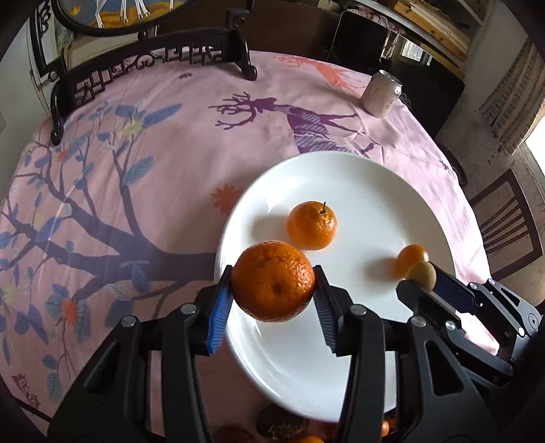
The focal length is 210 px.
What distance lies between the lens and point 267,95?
299 millimetres

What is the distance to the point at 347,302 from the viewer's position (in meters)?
0.083

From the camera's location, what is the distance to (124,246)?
0.502ft

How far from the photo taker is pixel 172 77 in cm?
29.5

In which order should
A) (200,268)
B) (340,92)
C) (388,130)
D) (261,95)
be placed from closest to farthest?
(200,268) → (261,95) → (388,130) → (340,92)

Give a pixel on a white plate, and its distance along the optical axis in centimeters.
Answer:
(358,177), 21.6 centimeters

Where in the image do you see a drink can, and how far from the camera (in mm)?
(382, 94), 306 mm

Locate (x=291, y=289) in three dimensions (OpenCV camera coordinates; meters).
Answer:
(0.009, 0.035, 0.096)

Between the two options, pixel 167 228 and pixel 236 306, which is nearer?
pixel 236 306

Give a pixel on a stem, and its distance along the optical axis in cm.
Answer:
(323, 210), 15.9 cm

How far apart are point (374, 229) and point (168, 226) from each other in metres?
0.204

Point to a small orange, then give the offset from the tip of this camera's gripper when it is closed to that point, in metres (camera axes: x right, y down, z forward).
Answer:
(410,257), offset (0.133, 0.005, 0.036)

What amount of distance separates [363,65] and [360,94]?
228.8 cm

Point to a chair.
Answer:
(508,222)

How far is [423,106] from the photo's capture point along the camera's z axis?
97.0 cm

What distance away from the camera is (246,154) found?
0.720 feet

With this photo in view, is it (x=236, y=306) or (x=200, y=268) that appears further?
(x=200, y=268)

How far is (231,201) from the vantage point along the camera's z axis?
0.621ft

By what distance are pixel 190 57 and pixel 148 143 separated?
8.89 inches

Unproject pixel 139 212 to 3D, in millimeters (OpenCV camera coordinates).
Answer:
(-127, -4, 170)

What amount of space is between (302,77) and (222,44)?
0.592 feet

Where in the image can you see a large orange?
[273, 281]

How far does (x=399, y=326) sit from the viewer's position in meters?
0.069
